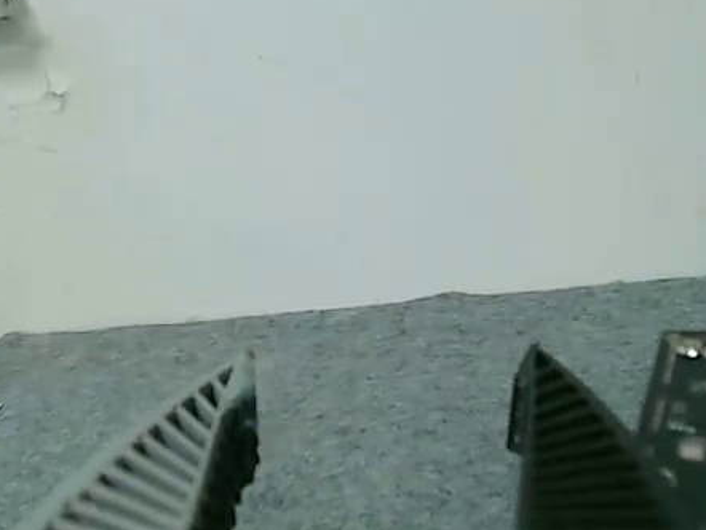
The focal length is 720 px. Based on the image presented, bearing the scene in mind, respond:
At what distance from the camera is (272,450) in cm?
36.8

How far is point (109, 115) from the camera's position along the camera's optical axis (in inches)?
18.47

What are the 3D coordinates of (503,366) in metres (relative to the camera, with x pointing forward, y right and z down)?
(0.388, 0.081, 0.054)

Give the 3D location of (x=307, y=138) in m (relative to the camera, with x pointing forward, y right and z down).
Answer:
(0.445, -0.028, -0.079)

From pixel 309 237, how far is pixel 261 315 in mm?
78

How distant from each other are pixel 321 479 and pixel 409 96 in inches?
8.61

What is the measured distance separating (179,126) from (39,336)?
0.777 ft

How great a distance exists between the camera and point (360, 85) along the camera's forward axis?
1.385ft

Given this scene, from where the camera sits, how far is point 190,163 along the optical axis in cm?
47.2

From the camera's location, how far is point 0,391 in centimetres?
51.1

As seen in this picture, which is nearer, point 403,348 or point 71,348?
point 403,348

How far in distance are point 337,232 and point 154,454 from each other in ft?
1.23

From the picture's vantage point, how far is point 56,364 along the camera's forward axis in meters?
0.53

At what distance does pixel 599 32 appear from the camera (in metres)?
0.38

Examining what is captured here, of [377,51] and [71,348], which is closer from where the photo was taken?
[377,51]

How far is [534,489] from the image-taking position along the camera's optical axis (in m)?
0.09

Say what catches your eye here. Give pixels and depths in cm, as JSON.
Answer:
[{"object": "white wall", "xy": [387, 71], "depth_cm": 41.4}]

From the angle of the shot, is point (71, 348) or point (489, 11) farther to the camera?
point (71, 348)
